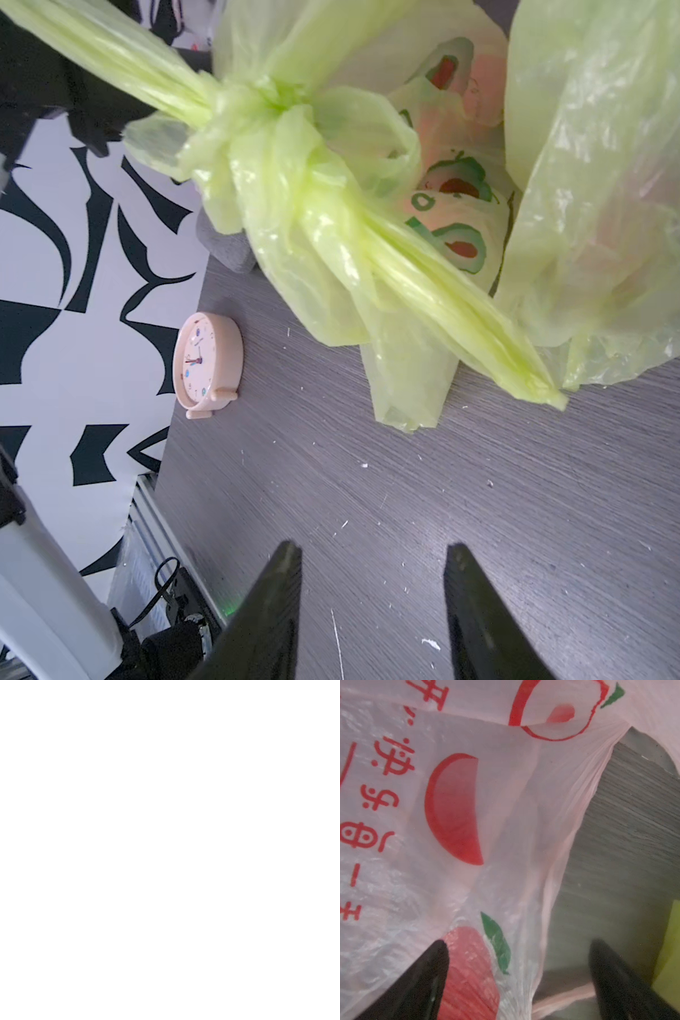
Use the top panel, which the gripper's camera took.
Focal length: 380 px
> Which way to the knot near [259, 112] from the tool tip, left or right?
Left
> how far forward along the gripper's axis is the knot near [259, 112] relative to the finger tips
Approximately 8.7 cm
